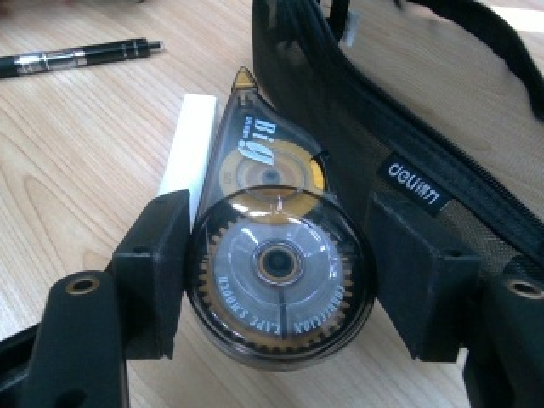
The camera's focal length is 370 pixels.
<question>What's the camera's distance to the point at (14, 73)? No need to be exact.</question>
<answer>222 mm</answer>
<question>Between the point at (388, 201) and the point at (41, 114), which is at greater depth?</question>
<answer>the point at (41, 114)</answer>
<question>Give me the depth of the point at (119, 153). No need to be exact.</question>
<answer>200 mm</answer>
<question>What's the range from the camera to the point at (165, 198)? No need to be exact.</question>
<answer>95 mm</answer>
<question>depth of the point at (79, 101)
No need to be exact.</question>
<answer>219 mm</answer>
<question>Find the depth of the point at (481, 147). No need to be exact.</question>
<answer>242 mm</answer>
